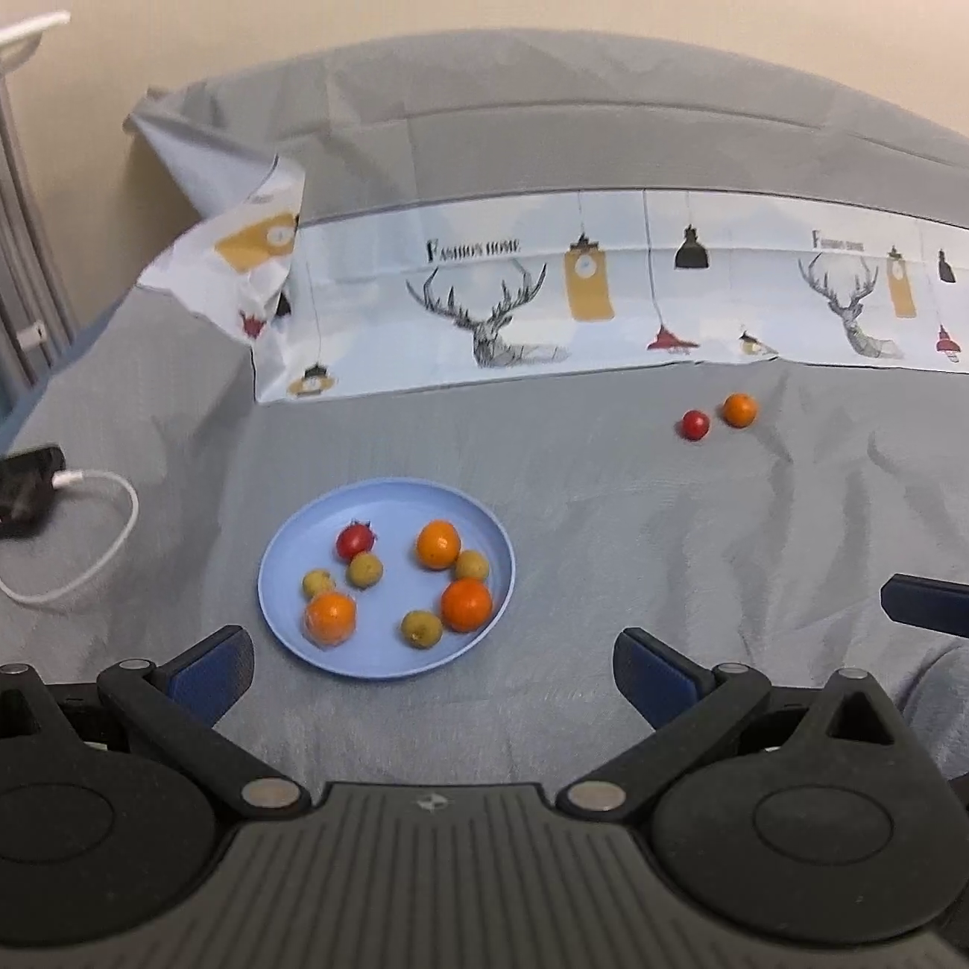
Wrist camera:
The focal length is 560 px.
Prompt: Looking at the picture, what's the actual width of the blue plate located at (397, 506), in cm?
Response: 19.6 centimeters.

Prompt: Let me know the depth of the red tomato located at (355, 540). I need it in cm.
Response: 43.7 centimeters.

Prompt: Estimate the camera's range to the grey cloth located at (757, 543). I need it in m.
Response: 0.429 meters.

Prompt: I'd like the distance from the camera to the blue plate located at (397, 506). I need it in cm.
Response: 48.2 centimeters.

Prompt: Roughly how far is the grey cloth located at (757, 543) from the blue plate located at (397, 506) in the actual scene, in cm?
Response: 32.2 centimeters.

